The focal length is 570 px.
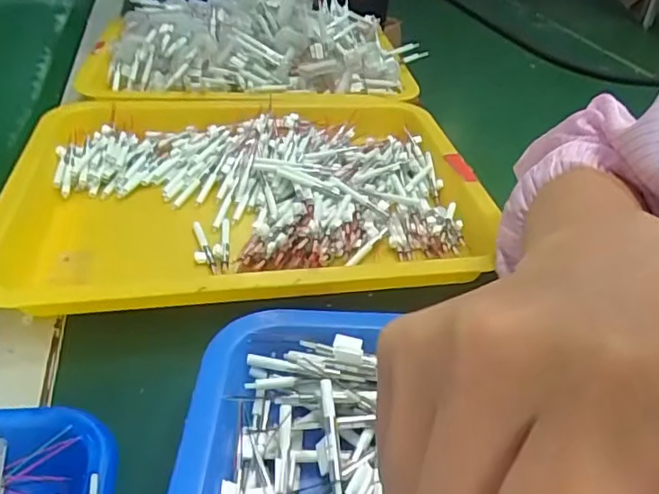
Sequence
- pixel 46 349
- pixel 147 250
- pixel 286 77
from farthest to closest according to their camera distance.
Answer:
pixel 286 77 > pixel 147 250 > pixel 46 349

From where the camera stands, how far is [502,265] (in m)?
0.343

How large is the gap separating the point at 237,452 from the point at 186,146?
0.286 m

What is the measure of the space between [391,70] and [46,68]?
2.368 ft

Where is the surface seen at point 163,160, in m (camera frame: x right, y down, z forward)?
(-0.134, -0.070, 0.473)

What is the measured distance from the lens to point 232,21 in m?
0.580

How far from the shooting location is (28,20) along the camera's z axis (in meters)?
1.001

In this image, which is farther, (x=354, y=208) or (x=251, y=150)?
(x=251, y=150)

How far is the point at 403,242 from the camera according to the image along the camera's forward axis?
1.327 feet

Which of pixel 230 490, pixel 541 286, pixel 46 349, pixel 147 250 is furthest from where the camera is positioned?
pixel 147 250

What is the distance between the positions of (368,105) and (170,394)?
1.100 ft

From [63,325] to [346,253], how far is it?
0.178 meters

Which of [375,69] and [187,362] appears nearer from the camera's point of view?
[187,362]

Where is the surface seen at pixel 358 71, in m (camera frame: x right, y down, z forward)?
(0.029, -0.173, 0.566)

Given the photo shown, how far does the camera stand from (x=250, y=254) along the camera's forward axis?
374mm

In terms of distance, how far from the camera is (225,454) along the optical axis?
10.45 inches

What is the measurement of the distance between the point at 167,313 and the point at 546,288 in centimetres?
28.3

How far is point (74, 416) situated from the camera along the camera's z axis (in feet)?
0.849

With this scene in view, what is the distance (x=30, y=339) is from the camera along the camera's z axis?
0.334m

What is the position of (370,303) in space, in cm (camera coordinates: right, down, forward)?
(2.6, 3.6, 37.1)

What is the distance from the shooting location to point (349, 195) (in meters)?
0.423

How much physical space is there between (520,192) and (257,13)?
0.383m

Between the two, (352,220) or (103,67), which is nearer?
(352,220)
